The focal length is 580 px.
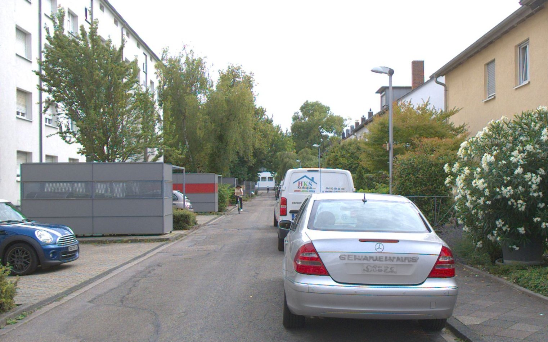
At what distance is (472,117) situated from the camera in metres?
21.0

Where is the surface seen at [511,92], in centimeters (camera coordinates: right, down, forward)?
(724, -228, 1744)

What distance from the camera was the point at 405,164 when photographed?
49.5 feet

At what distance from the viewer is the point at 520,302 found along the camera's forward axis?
7.12m

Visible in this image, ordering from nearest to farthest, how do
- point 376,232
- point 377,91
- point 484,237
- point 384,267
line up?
point 384,267
point 376,232
point 484,237
point 377,91

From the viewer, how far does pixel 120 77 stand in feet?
77.0

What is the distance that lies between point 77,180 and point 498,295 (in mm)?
14836

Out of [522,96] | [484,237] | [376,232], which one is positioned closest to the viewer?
[376,232]

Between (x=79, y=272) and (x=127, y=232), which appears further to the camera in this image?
(x=127, y=232)

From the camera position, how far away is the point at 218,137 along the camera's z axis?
51309 mm

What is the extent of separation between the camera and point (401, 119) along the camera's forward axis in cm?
1923

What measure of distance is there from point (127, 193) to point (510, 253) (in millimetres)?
12887

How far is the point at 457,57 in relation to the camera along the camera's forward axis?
20826 mm

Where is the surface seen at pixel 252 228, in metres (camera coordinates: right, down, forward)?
(-0.78, 2.06, 21.80)

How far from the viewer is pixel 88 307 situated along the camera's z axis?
309 inches

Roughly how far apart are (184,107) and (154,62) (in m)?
11.5

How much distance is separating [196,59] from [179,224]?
30.1 meters

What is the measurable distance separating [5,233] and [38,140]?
65.1 ft

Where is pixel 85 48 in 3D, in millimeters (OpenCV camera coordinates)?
(-7279, -4528, 22946)

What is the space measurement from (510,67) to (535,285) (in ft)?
37.3

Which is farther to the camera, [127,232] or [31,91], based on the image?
[31,91]

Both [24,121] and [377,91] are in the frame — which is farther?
[377,91]

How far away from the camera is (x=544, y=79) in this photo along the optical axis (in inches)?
598
